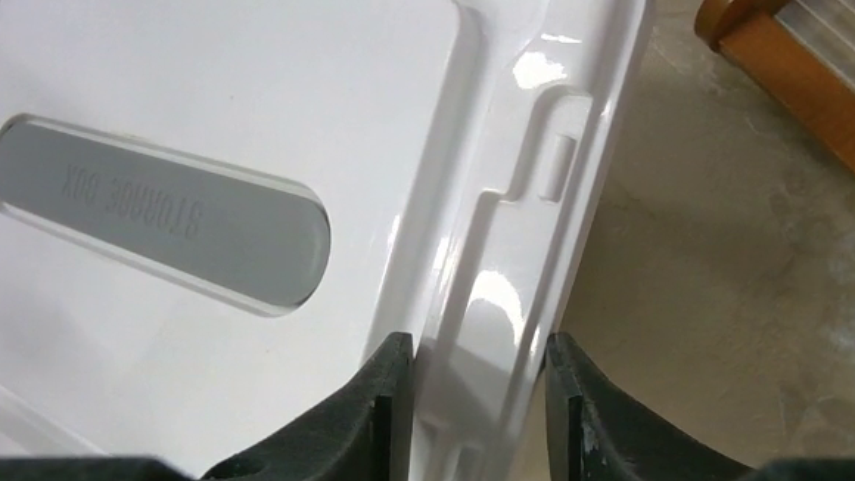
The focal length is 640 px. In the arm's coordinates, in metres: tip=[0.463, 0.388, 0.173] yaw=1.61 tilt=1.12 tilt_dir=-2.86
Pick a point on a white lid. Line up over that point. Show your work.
White lid: at (360, 65)
Where the gripper would land: (481, 344)
Error right in the image ≈ -0.029 m
Error up in the image ≈ 0.073 m
Image right, in the arm's axes = (cos(yaw), sin(yaw)) = (cos(1.61), sin(1.61)) = (-0.039, 0.999)
Image up, in the arm's axes = (-sin(yaw), cos(yaw)) = (-0.999, -0.039)
Move = error right · image right + error up · image up = -0.029 · (-0.039, 0.999) + 0.073 · (-0.999, -0.039) = (-0.072, -0.032) m
Goal = tip + move = (0.463, 0.388) + (-0.072, -0.032) = (0.391, 0.356) m
Distance to move = √((-0.072)² + (-0.032)²) = 0.079 m
Lined up before the move (within 0.02 m)? 0.079 ≥ 0.02, so no
